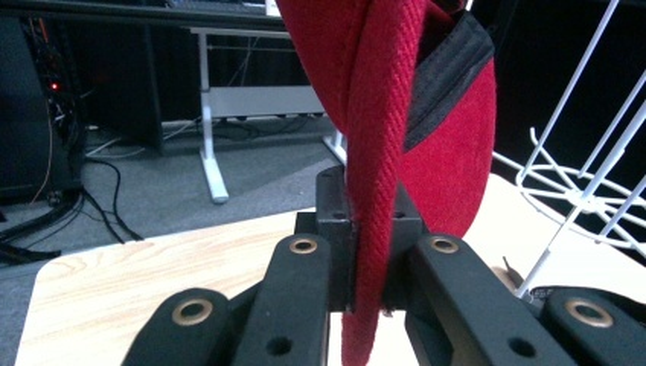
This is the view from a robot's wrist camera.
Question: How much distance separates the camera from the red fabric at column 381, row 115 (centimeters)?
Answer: Estimated at 7.4 centimeters.

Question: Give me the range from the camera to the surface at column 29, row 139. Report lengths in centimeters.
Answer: Approximately 114.5 centimeters.

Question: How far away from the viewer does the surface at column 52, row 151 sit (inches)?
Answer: Roughly 47.3 inches.

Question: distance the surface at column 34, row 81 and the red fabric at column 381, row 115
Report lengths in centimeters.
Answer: Looks like 140.8 centimeters.

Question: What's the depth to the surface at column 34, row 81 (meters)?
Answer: It's roughly 1.065 meters from the lens.

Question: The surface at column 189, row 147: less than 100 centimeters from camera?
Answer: no

